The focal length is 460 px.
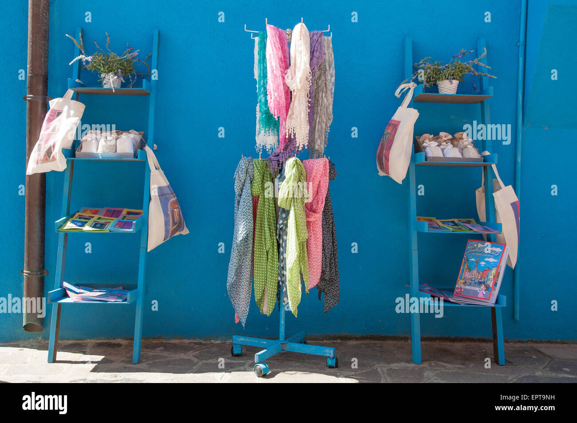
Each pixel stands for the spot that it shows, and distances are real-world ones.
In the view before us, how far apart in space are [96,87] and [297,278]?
6.06 feet

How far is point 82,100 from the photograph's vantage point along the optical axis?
10.8 feet

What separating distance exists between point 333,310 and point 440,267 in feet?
2.82

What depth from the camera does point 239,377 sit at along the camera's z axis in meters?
2.68

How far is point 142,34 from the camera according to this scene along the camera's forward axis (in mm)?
3281

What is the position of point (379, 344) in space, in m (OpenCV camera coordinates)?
(0.66, 0.97, 3.33)

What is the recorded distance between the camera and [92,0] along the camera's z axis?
328 centimetres

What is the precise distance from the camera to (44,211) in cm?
326

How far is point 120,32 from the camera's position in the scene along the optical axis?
3.28 metres

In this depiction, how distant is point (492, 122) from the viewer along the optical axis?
3.38 meters

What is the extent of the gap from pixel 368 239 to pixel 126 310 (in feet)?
6.07

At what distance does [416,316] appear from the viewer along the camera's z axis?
3.01m

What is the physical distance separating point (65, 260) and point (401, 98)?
260 cm

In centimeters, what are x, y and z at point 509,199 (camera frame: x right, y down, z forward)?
(149, -8, 308)

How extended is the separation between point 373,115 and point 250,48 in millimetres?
1016

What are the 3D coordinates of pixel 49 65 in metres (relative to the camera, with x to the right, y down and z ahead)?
(-1.72, -1.05, 3.27)

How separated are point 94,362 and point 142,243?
826 millimetres

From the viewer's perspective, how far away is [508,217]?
307 centimetres
